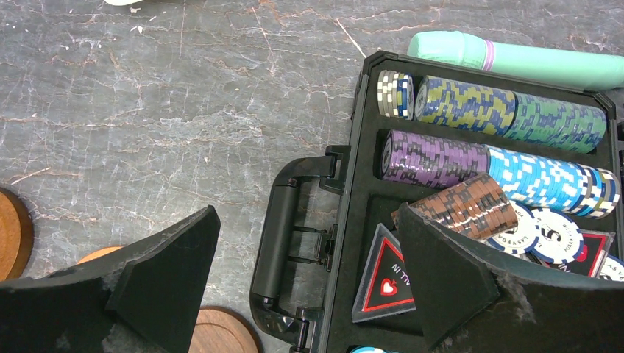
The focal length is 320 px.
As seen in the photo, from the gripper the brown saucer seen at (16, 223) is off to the left.
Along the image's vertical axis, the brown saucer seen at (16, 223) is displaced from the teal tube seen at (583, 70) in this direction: down.
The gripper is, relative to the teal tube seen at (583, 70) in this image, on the left.
